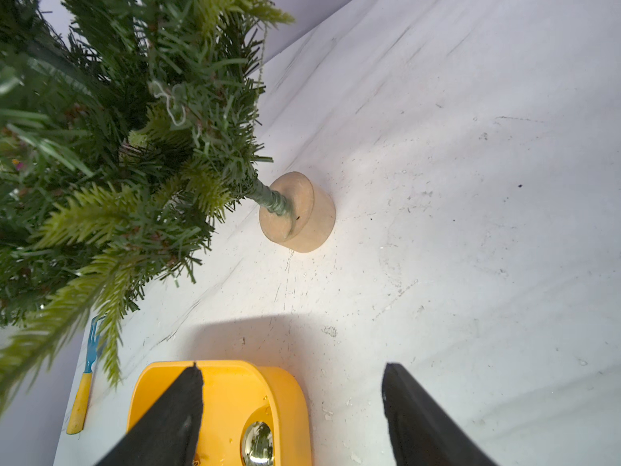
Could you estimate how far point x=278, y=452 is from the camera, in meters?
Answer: Somewhere near 0.210 m.
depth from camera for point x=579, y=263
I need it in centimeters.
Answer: 20.0 cm.
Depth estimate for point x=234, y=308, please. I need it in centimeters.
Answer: 36.6 cm, roughly.
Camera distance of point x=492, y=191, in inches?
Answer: It's 9.4 in away.
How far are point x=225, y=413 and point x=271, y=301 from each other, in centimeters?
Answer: Looks like 13.6 cm.
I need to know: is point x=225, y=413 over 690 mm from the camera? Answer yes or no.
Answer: No.
